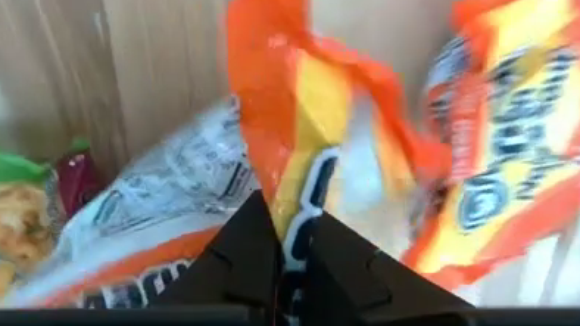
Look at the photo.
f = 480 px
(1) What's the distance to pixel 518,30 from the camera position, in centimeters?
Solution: It's roughly 15.2 cm from the lens.
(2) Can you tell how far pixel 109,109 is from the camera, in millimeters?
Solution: 142 mm.
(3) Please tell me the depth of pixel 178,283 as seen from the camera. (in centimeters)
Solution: I'd say 6.4 cm.
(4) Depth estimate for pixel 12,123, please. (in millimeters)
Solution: About 132 mm.
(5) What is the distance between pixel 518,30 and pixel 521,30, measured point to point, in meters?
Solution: Approximately 0.001 m.
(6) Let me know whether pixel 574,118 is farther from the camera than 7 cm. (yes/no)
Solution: yes
